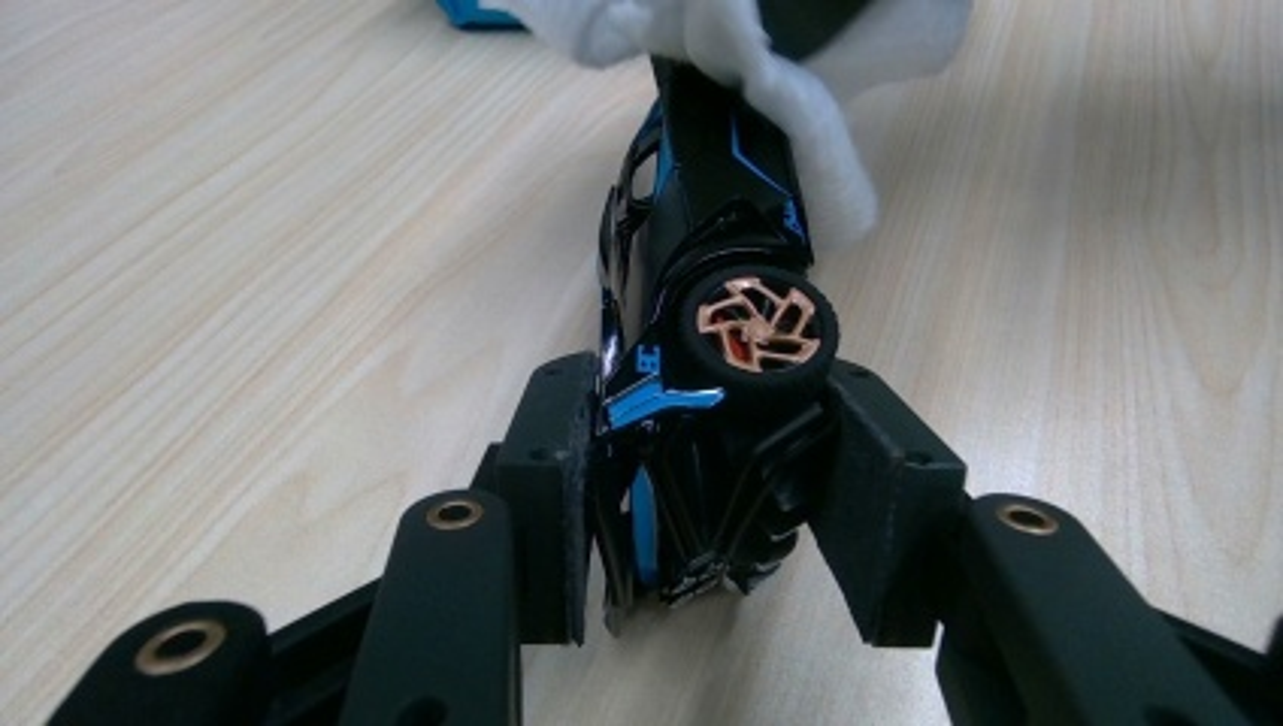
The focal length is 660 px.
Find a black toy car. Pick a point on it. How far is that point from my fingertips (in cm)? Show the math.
Where the fingertips would meet: pixel (697, 406), depth ≈ 11.4 cm
Black toy car: pixel (718, 325), depth ≈ 7.7 cm
Ahead = object depth - fingertip depth = 7.7 - 11.4 = -3.7 cm
Right of the fingertips ≈ -0.1 cm
Down from the fingertips ≈ -1.2 cm
Straight-line distance = sqrt(ahead^2 + right^2 + down^2) = sqrt((-3.7)^2 + (-0.1)^2 + (-1.2)^2) = 3.9 cm
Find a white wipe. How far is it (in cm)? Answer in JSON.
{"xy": [897, 43], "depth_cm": 11.5}
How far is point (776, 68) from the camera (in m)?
0.104
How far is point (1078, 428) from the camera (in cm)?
15.2
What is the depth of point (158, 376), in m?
0.171
